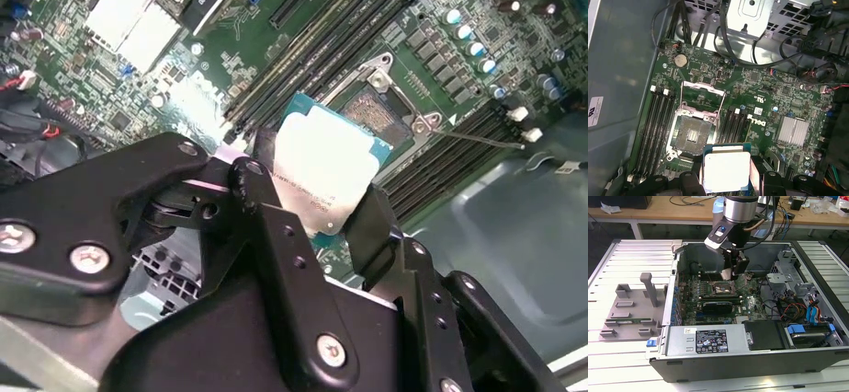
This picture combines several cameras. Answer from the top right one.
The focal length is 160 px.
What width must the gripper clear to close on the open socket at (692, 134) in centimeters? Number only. 7.5
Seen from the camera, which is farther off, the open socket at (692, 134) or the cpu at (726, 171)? open socket
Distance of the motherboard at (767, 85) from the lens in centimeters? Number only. 27.3
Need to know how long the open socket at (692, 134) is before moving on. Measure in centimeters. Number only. 13.3
